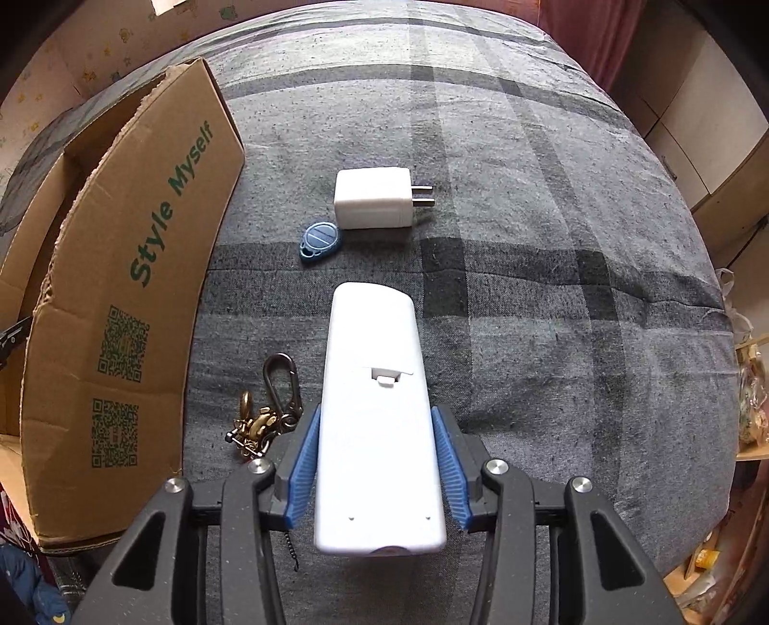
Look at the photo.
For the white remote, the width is 4.2cm.
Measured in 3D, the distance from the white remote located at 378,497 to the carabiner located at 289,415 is 8.8cm.
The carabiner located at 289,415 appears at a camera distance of 15.9cm.
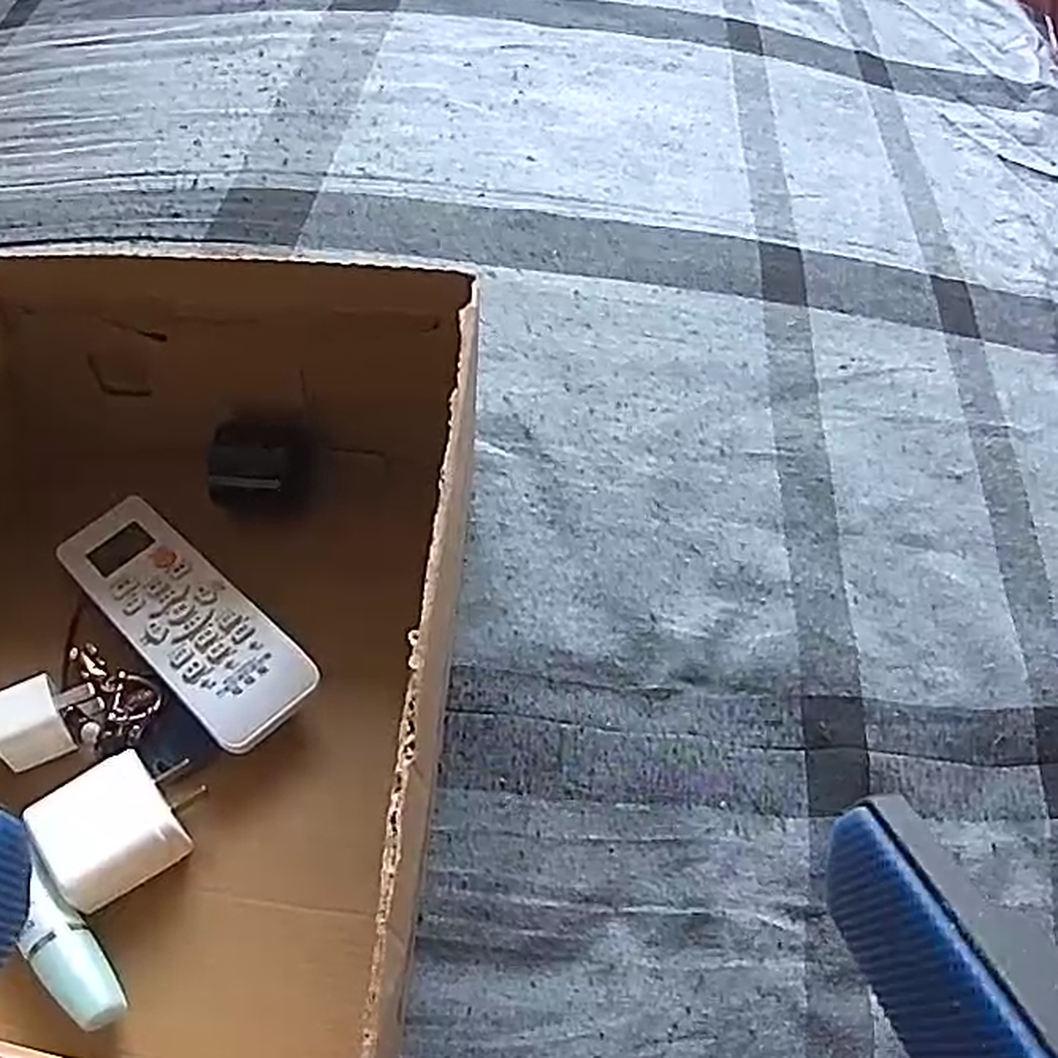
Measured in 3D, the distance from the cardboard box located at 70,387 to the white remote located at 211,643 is 15.1cm.
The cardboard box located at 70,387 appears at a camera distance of 43.0cm.
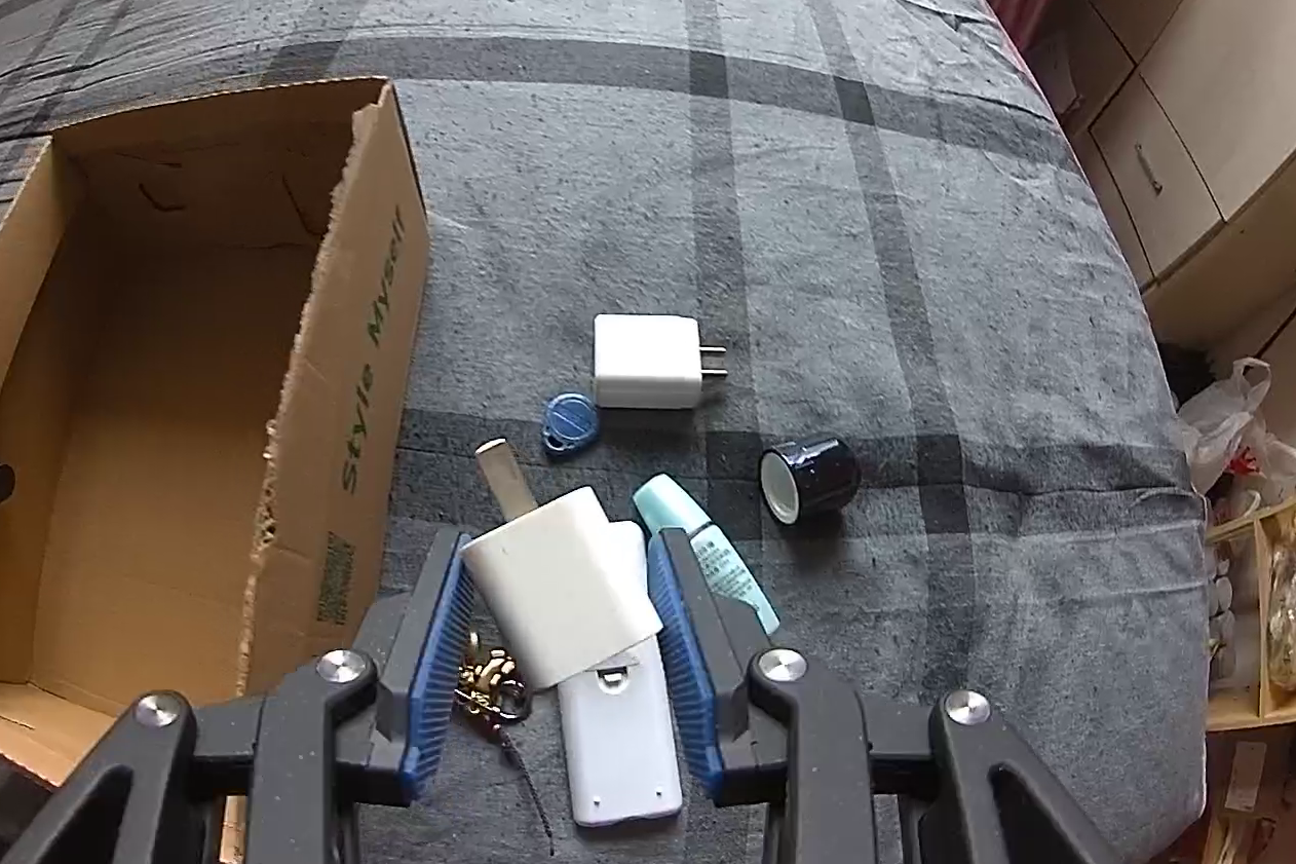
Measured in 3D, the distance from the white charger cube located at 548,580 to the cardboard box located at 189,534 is 24.7cm.
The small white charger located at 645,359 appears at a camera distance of 29.7cm.
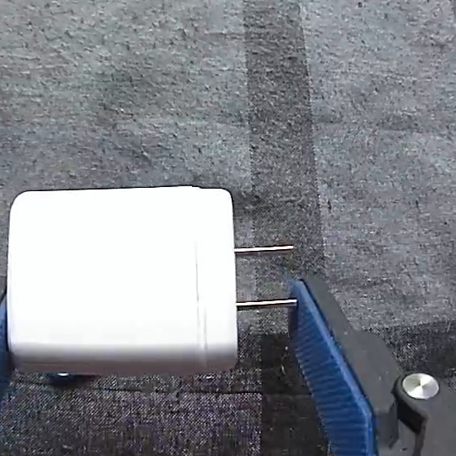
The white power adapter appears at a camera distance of 10.3cm.
